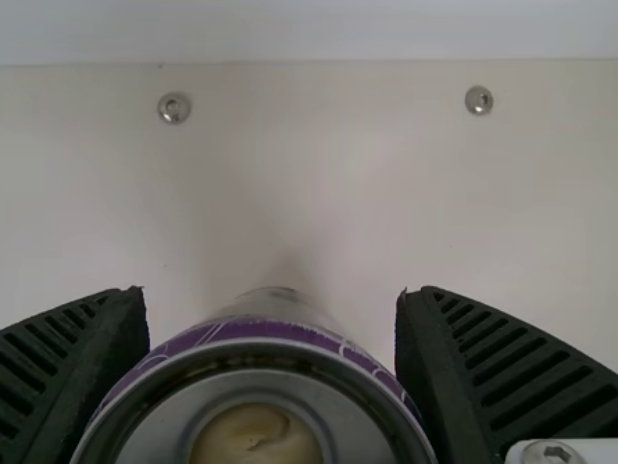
what is distance of point (247, 445) to the camera
Measure in centimeters.
Answer:
7.9 centimeters
is the camera less than 50 centimeters away from point (492, 243)
Write 1 for yes and 0 for no.
Answer:
1
Which sits closer to the camera, point (84, 307) or point (9, 277), in this frame?
Answer:
point (84, 307)
Compared to point (461, 354), how much farther from the lens is point (39, 288), in centimeters?
Answer:
13.7 centimeters
What is the direct line distance between point (247, 445) and point (9, 277), in centimeters?
Answer:
18.9 centimeters
Camera distance of point (235, 341), in centimeters?
Answer:
8.0 centimeters
